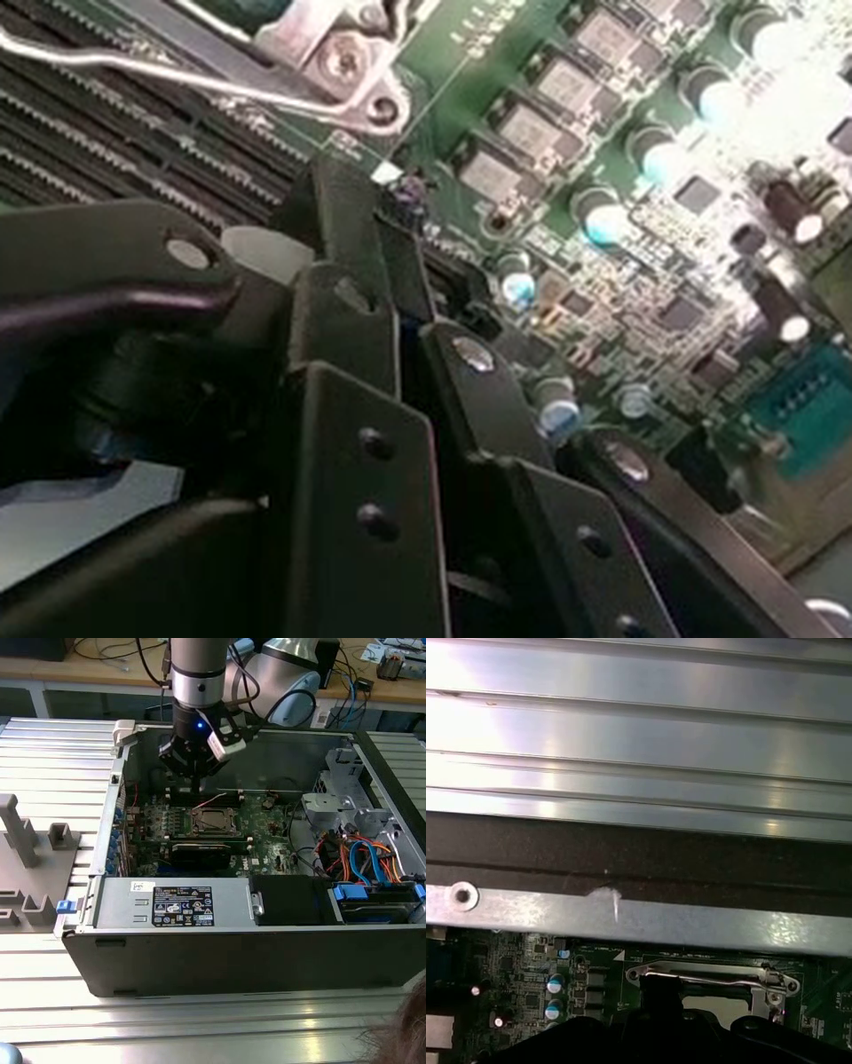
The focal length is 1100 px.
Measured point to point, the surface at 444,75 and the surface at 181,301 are 0.105 metres apart.
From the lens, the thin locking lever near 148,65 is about 0.185 metres away.
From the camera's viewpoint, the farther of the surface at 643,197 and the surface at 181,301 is the surface at 643,197.
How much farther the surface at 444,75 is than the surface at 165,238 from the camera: 0.085 metres.
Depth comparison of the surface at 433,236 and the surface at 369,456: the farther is the surface at 433,236.
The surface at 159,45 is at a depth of 0.185 metres.
